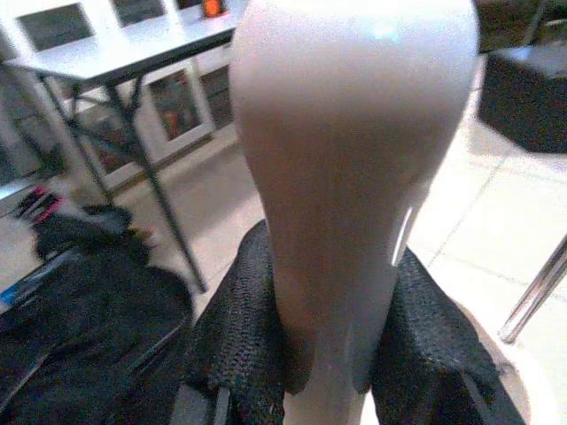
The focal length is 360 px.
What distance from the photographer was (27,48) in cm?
126.4

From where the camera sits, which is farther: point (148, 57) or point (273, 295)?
point (148, 57)

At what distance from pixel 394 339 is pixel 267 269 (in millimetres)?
25

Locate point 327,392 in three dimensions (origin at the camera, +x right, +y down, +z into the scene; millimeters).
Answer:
(8, 34, 69)

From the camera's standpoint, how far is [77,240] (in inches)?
38.31

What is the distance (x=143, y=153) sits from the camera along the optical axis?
0.842 metres

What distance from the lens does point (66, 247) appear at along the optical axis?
0.961 metres

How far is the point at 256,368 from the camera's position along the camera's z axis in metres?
0.055

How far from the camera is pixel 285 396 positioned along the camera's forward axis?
2.84 inches

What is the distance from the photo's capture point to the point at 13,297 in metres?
0.863

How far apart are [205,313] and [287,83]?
4.2 cm

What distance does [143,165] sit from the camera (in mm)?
847

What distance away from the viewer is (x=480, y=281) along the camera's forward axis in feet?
3.019

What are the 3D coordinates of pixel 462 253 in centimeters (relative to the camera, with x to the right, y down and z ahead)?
(49.3, 10.8, 100.4)

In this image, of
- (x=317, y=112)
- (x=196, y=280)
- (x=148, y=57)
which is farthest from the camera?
(x=196, y=280)

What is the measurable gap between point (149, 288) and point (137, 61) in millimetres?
495

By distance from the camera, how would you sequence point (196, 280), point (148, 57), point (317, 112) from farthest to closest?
1. point (196, 280)
2. point (148, 57)
3. point (317, 112)

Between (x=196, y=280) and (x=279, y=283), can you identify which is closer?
(x=279, y=283)

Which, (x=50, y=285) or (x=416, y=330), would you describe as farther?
(x=50, y=285)

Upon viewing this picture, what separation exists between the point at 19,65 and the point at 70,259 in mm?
531

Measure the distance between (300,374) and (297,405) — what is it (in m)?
0.011

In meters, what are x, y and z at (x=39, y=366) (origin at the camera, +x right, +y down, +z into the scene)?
(-0.410, 0.253, 0.607)

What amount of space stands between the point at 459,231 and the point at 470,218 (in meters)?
0.074
